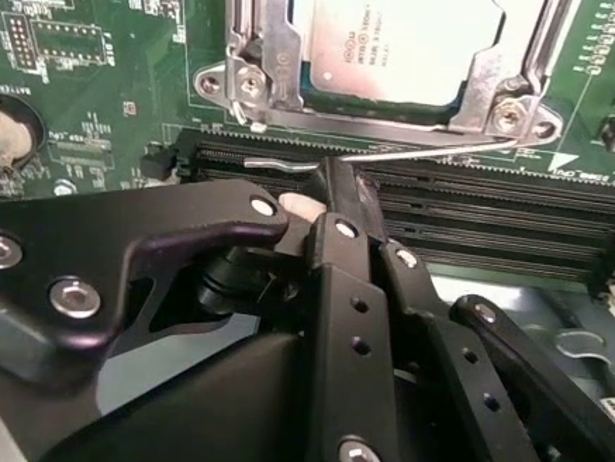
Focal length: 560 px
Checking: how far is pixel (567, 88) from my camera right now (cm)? It's roughly 14.8 centimeters from the lens.
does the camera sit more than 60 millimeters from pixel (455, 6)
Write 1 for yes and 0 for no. 1
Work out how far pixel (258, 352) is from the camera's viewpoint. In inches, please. I'd say 3.3 inches.
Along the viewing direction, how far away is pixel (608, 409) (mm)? Close to 169 millimeters.
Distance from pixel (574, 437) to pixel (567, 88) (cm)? Roughly 9.4 centimeters.
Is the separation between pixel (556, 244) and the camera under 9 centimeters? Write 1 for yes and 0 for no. 0
